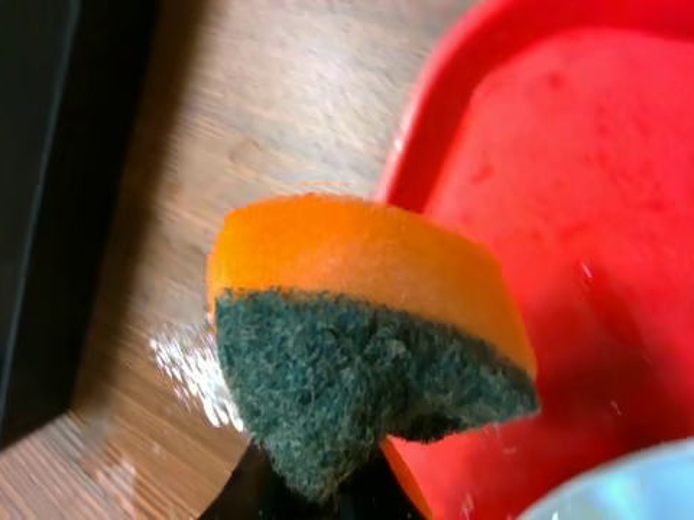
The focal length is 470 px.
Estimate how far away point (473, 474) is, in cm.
15.4
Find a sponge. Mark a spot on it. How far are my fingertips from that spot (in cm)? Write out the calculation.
Where the fingertips would meet: at (313, 427), depth ≈ 9.5 cm
Sponge: at (372, 344), depth ≈ 6.4 cm
Forward = object depth − fingertip depth = 6.4 − 9.5 = -3.1 cm
Right of the fingertips ≈ 0.8 cm
Down from the fingertips ≈ -2.3 cm
Straight-line distance = √(forward² + right² + down²) = √((-3.1)² + 0.8² + (-2.3)²) = 3.9 cm
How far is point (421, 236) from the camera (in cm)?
7.6
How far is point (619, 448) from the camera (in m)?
0.134
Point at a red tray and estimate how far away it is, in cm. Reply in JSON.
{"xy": [587, 143], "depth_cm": 13.3}
